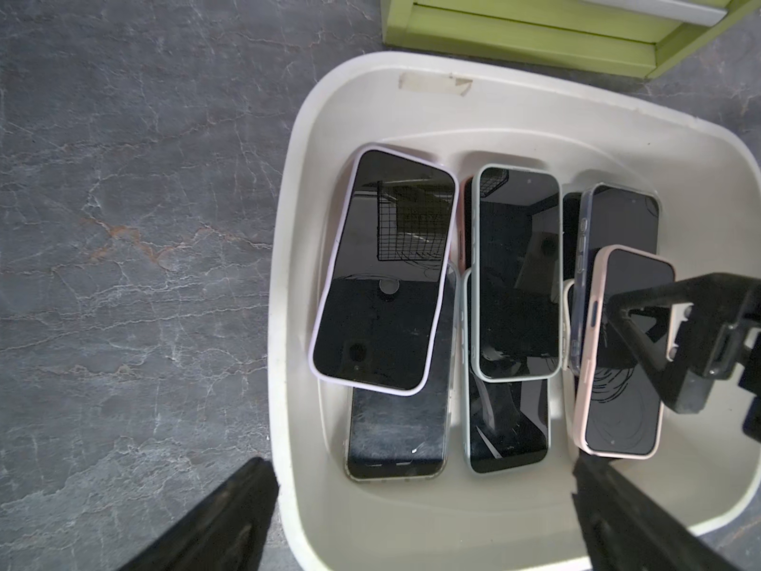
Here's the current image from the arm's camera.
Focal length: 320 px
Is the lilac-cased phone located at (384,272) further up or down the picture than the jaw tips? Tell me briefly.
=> The lilac-cased phone located at (384,272) is further up in the picture.
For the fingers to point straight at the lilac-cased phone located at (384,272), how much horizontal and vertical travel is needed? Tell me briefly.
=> 2.5 cm to the left and 0.2 cm up should do it.
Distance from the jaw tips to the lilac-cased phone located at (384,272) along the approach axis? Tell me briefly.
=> Around 13.0 cm to go.
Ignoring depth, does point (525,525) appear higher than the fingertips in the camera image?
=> No.
